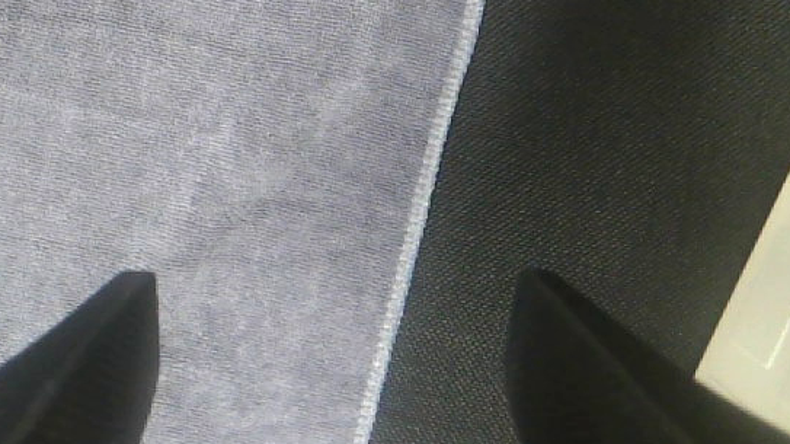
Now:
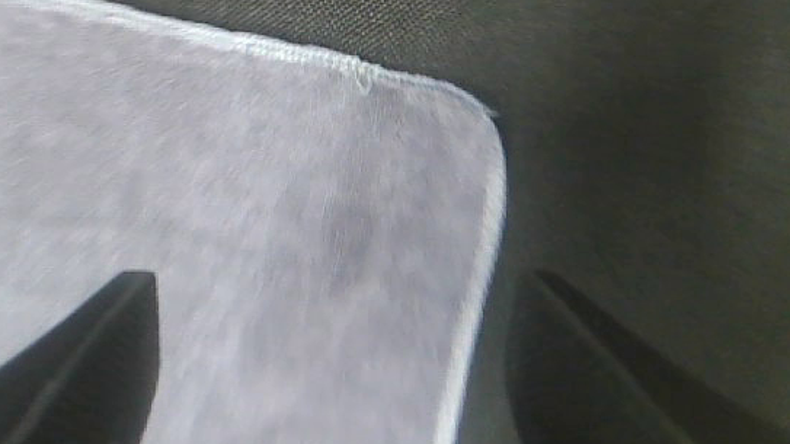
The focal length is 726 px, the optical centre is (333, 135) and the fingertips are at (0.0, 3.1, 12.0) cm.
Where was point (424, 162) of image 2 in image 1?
out of view
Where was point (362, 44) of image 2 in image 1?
out of view
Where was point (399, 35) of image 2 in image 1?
out of view
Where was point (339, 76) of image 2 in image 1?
out of view
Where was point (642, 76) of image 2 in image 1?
out of view
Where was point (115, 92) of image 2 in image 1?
out of view
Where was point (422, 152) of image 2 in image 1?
out of view
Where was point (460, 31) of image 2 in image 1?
out of view
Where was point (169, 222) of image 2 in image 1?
[161, 22]
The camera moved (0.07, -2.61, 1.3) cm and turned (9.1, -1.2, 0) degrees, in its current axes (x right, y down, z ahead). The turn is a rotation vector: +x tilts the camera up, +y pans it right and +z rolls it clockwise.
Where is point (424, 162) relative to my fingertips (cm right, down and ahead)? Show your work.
Match in image 1: out of view, so can't triangulate
Estimated depth ≈ 23.0 cm
Right of the camera = (x − centre x) × depth ÷ focal length = (424 − 333) × 23.0 ÷ 726 = 2.9 cm
Down from the camera = (y − centre y) × depth ÷ focal length = (162 − 135) × 23.0 ÷ 726 = 0.9 cm
From the fingertips = (right, down, depth) − fingertips = (2.9, 0.9, 23.0) − (0.0, 3.1, 12.0) = (2.9, -2.2, 11.0) cm
Between the fingers? no
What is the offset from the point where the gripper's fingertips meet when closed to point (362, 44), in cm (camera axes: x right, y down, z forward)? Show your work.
Match in image 1: out of view, so can't triangulate
Estimated depth ≈ 23.4 cm
Right of the camera = (x − centre x) × depth ÷ focal length = (362 − 333) × 23.4 ÷ 726 = 0.9 cm
Down from the camera = (y − centre y) × depth ÷ focal length = (44 − 135) × 23.4 ÷ 726 = -2.9 cm
From the fingertips = (right, down, depth) − fingertips = (0.9, -2.9, 23.4) − (0.0, 3.1, 12.0) = (0.9, -6.0, 11.4) cm
Between the fingers? no
